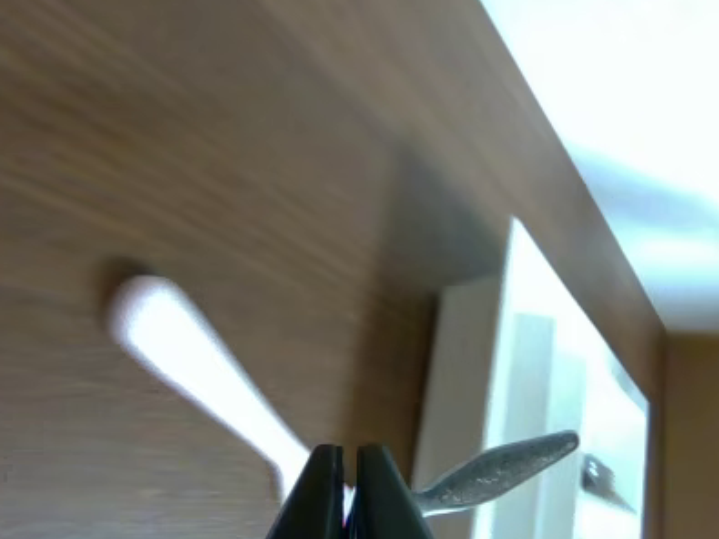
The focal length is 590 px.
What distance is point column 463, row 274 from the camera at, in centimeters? 35.8 centimeters
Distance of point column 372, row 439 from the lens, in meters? 0.272 meters
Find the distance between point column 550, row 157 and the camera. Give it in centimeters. 51.5 centimeters
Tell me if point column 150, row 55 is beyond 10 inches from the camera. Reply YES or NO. NO
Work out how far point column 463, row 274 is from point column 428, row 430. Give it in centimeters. 10.2 centimeters
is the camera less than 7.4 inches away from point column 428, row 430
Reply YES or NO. NO
